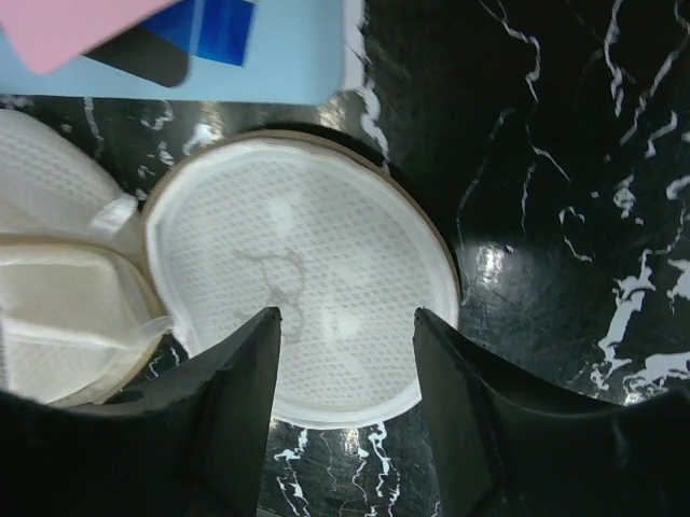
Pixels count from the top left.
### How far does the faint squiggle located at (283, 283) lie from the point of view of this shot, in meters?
0.210 meters or so.

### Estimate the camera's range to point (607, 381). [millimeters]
I'd say 177 millimeters.

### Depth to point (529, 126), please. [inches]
The camera is 5.6 inches from point (529, 126).

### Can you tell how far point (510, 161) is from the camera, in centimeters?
Approximately 14.9 centimeters.

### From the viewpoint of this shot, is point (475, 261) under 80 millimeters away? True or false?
False.

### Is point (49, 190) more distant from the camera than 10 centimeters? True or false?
True.

